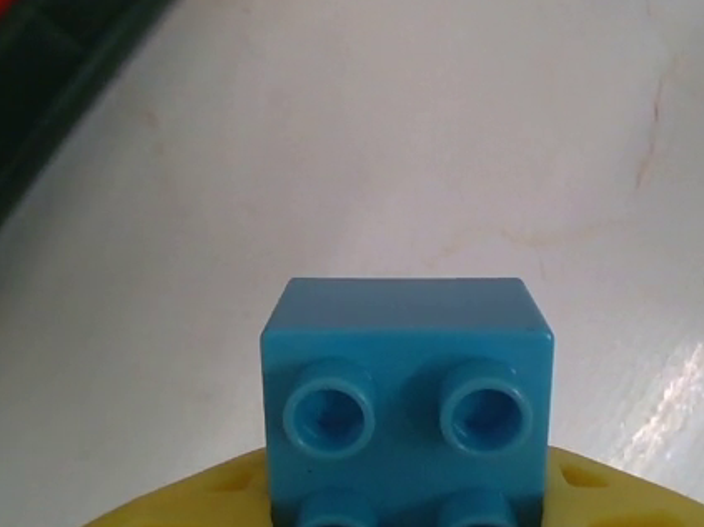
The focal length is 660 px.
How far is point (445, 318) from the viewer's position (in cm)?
7.1

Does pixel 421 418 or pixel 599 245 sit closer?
pixel 421 418

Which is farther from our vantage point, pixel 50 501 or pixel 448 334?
pixel 50 501

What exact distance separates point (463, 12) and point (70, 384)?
161mm

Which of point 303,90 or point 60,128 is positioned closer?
point 60,128

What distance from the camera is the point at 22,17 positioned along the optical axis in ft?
0.505

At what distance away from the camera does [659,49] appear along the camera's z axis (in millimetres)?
199

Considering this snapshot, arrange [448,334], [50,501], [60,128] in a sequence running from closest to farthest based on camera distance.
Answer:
[448,334] → [60,128] → [50,501]

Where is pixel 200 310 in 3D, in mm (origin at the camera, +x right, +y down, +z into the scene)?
(-44, 13, 195)

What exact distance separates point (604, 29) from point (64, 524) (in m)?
0.219

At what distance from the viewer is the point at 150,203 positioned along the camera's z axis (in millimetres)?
196

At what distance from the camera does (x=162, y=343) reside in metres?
0.194

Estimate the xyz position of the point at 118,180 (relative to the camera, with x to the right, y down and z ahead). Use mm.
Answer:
(-68, -25, 196)

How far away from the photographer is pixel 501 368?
2.62 inches

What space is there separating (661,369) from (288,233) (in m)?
0.121

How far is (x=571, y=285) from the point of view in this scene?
0.196 m

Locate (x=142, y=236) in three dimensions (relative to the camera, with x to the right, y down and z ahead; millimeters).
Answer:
(-61, -8, 196)

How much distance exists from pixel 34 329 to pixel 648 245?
18.4 cm

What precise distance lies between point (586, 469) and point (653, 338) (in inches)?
5.11

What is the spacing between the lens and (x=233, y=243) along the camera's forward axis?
19.6cm

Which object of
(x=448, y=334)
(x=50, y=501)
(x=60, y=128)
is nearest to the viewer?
(x=448, y=334)

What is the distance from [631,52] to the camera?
0.199m
